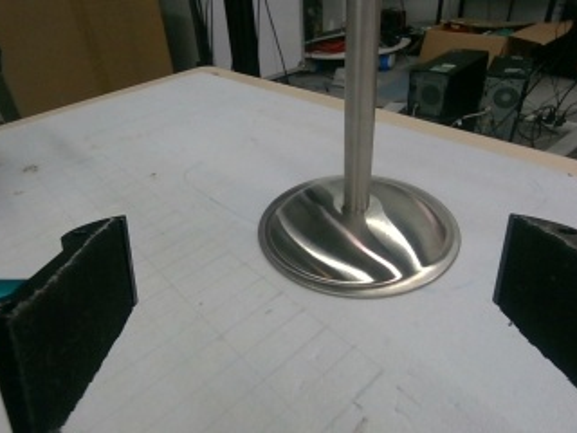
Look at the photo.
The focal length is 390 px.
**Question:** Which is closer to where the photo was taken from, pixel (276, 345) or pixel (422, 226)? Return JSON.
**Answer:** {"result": "pixel (276, 345)"}

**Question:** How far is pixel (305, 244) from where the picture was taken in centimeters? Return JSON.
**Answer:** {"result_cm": 28.2}

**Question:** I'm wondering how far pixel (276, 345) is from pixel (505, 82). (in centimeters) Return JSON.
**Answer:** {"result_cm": 166.3}

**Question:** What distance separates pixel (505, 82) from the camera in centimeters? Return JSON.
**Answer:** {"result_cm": 152.9}

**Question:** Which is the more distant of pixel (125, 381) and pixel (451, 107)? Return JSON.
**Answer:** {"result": "pixel (451, 107)"}

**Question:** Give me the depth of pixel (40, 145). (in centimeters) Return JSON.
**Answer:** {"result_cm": 48.5}

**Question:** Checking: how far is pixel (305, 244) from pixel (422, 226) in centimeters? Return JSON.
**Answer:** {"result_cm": 8.5}

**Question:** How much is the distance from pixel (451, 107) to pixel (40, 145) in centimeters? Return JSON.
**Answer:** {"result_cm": 154.4}

